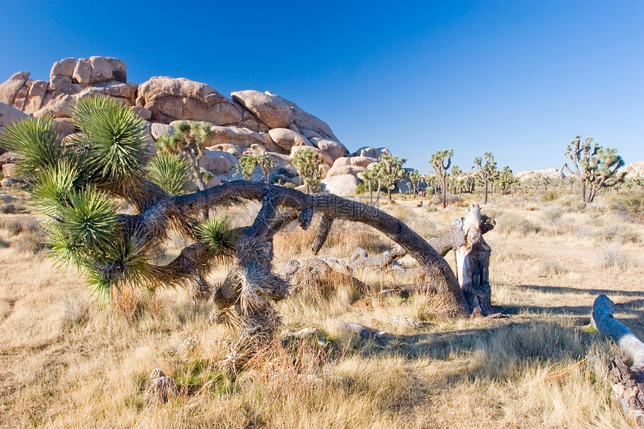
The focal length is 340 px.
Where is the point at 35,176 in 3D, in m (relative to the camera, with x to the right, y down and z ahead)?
(-2.69, -0.36, 3.16)

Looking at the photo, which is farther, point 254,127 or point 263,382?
point 254,127

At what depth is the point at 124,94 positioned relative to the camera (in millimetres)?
50906

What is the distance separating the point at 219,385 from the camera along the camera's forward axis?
3.45 metres

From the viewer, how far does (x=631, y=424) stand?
8.73 feet

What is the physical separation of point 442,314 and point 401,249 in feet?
8.09

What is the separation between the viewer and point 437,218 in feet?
68.2

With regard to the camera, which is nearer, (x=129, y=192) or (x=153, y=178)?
(x=129, y=192)

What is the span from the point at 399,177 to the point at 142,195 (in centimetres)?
3472

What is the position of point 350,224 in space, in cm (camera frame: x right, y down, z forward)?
(107, 37, 1287)

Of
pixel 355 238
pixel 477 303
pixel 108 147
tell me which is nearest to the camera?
pixel 108 147

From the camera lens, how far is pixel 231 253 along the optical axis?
414cm

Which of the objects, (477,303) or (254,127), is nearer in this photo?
(477,303)

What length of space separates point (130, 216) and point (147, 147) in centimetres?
74

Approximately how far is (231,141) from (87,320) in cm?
5015

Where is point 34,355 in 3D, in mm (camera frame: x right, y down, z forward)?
(-3705, 1816, 4348)

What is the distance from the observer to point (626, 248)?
11070 millimetres

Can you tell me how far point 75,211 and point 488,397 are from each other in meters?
4.08

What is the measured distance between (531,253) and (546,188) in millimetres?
61331

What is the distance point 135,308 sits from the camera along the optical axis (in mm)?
5500

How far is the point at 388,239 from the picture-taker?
11.7 meters

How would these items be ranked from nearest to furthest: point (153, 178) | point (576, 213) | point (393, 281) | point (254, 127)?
point (153, 178)
point (393, 281)
point (576, 213)
point (254, 127)

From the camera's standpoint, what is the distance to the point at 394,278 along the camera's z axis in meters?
7.30
